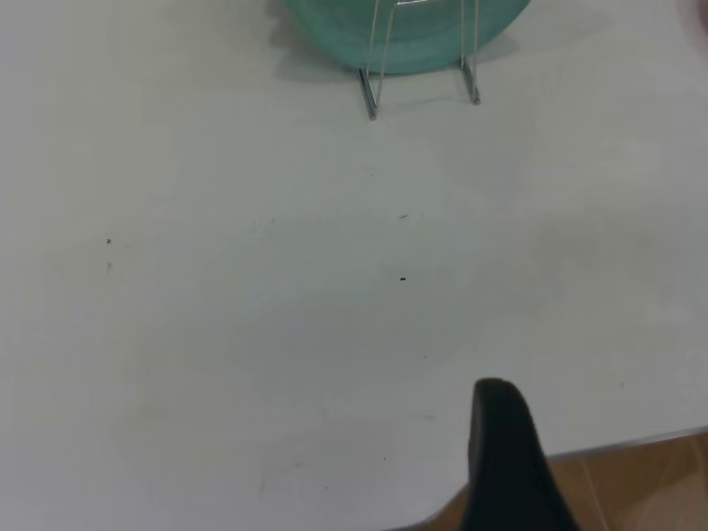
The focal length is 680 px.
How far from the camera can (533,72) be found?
554mm

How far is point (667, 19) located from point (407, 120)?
24.5 cm

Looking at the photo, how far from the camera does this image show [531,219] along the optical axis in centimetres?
49.4

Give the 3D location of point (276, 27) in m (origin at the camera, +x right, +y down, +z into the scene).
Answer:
(-0.072, -0.209, 0.577)

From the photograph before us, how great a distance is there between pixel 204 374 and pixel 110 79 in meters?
0.268

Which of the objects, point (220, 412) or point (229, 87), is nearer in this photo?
point (220, 412)

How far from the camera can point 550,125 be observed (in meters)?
0.531

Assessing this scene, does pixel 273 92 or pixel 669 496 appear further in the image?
pixel 273 92

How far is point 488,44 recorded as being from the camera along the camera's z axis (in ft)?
1.862

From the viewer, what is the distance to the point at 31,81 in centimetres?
55.2

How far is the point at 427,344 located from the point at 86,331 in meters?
0.228

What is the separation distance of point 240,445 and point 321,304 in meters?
0.106

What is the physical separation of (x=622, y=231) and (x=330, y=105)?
24.1 cm

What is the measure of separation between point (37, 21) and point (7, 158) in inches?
5.57

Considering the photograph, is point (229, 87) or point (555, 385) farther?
point (229, 87)

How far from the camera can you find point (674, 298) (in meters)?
0.466

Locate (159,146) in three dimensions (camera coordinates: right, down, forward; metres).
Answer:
(-0.155, -0.098, 0.524)

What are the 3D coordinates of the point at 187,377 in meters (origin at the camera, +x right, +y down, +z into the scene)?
(-0.113, 0.068, 0.443)

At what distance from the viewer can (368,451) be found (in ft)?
1.382

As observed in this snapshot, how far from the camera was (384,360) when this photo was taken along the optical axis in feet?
1.469

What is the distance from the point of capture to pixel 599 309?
46.3 cm
